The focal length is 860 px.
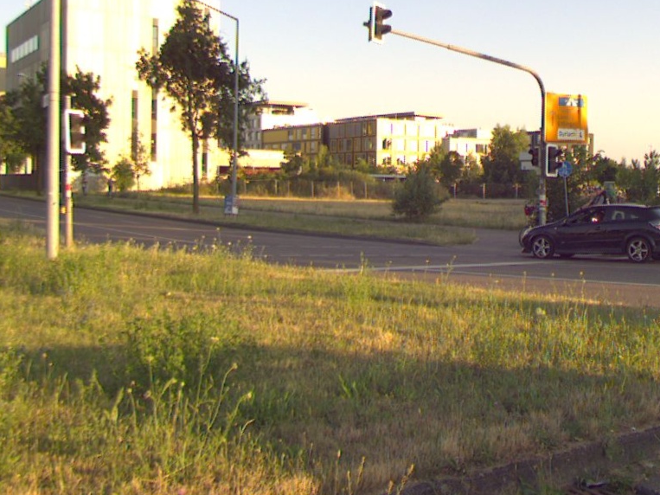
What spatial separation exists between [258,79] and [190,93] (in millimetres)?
3867

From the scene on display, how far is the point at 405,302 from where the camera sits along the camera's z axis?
946 cm

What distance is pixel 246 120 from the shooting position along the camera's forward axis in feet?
153

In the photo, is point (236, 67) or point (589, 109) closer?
point (589, 109)

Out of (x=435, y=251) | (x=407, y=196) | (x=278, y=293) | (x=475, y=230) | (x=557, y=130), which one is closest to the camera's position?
(x=278, y=293)

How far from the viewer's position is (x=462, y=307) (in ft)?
30.4

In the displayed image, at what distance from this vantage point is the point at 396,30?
2217 centimetres

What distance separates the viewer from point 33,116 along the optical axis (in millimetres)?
70765

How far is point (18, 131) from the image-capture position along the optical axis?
79352mm

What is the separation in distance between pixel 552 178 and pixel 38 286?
81.8 ft

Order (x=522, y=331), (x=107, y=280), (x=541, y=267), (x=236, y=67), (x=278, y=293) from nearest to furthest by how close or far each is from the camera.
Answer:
(x=522, y=331), (x=278, y=293), (x=107, y=280), (x=541, y=267), (x=236, y=67)

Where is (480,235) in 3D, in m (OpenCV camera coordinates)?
(5.35, -0.40, 29.95)

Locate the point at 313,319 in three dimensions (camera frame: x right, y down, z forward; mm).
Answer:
(-142, 686, 8730)

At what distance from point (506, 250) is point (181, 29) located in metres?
24.5

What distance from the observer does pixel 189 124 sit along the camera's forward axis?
4639 centimetres

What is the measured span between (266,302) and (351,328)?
197 centimetres

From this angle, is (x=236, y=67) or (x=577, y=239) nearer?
(x=577, y=239)

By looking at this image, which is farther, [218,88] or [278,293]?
[218,88]

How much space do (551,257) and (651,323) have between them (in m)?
13.2

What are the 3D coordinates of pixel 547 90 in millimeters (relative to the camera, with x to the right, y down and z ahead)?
(6621, -4576, 25211)

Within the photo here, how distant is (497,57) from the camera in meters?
24.3

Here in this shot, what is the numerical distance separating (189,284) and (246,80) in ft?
118

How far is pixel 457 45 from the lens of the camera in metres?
23.3
